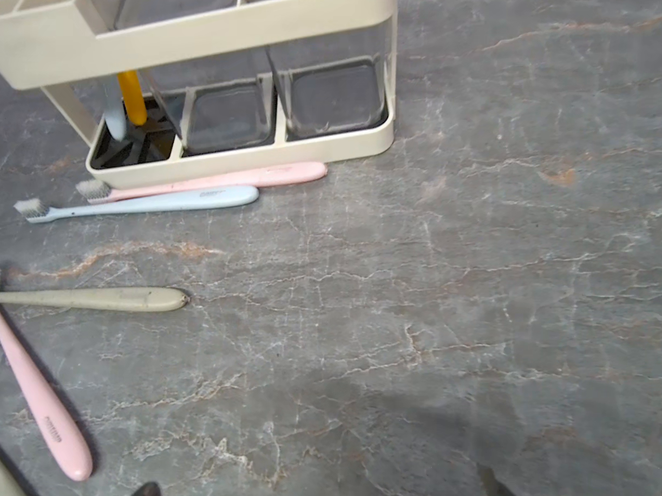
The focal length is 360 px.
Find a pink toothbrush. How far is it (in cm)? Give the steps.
Position in the image: (299, 172)
Endpoints: (79, 193), (326, 172)
Apparent size = sqrt((326 - 79)^2 + (193 - 172)^2) = 248 px
Actual size: about 18.4 cm
Depth = focal length * actual size / apparent size = 360 * 18.4 / 248 = 26.7 cm
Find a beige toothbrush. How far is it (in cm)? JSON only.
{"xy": [122, 298], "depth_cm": 22.9}
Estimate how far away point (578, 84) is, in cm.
25.9
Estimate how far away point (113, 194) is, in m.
0.274
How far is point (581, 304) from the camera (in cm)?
19.2
